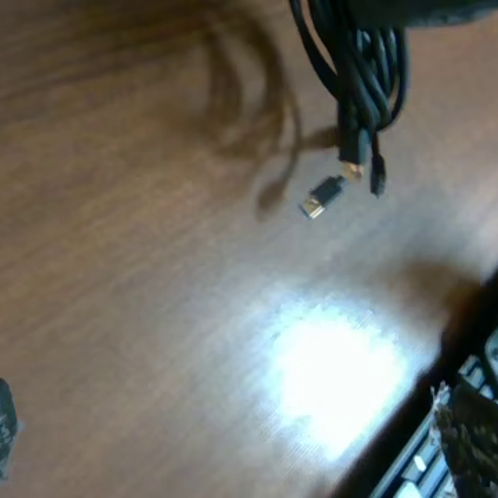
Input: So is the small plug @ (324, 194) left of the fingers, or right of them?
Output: right
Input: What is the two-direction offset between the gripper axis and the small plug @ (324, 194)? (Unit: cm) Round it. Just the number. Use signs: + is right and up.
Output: 7, -4
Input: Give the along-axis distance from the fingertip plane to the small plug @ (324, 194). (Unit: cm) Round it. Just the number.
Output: 25
